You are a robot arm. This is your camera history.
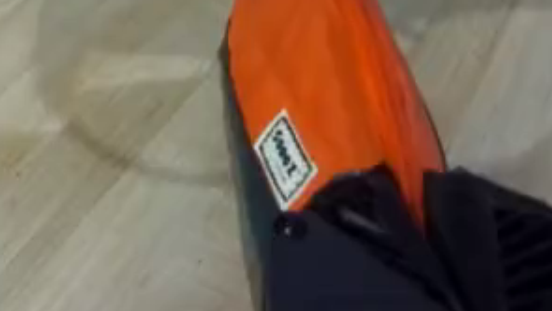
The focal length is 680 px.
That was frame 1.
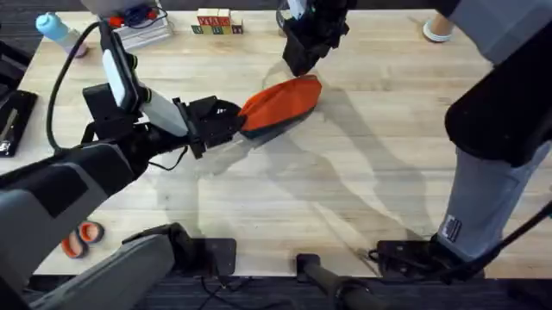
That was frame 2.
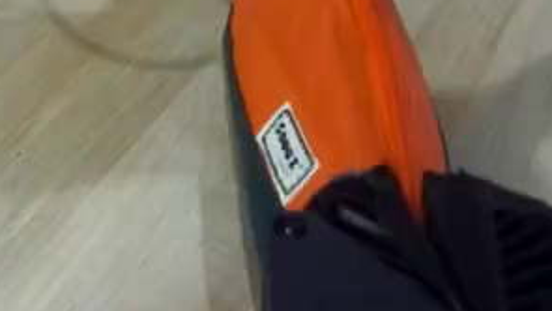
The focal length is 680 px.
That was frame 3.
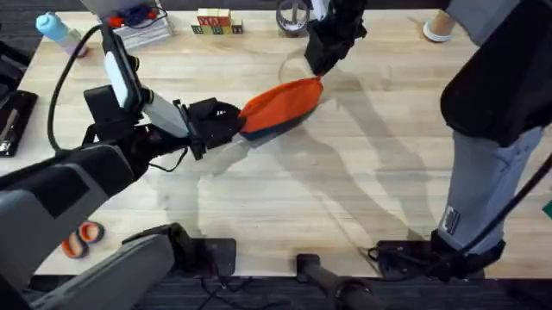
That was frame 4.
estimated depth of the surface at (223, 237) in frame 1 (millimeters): 316
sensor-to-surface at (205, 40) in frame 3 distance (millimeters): 388
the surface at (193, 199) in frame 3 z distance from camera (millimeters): 320
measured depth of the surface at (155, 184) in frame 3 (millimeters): 324
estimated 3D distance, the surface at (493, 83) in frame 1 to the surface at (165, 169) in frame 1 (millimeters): 189
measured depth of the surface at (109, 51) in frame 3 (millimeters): 379
